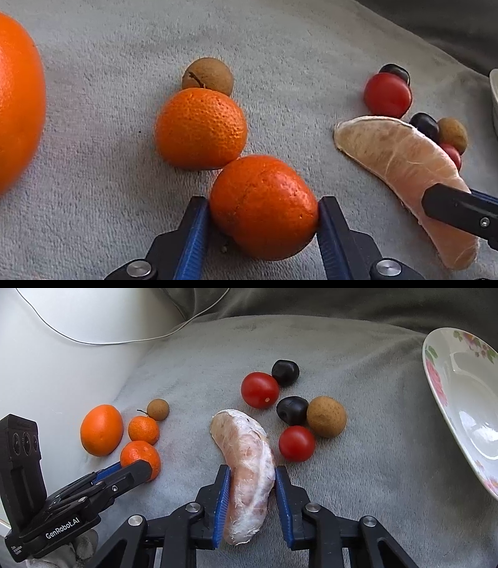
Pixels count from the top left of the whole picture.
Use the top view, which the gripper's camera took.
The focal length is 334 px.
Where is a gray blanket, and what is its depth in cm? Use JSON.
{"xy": [108, 20], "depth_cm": 16.7}
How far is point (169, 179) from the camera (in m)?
0.131
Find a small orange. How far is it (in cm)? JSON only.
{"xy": [263, 206], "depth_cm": 10.7}
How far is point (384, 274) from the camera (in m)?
0.075
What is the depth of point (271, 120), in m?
0.175
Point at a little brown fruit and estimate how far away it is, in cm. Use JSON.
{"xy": [208, 75], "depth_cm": 14.8}
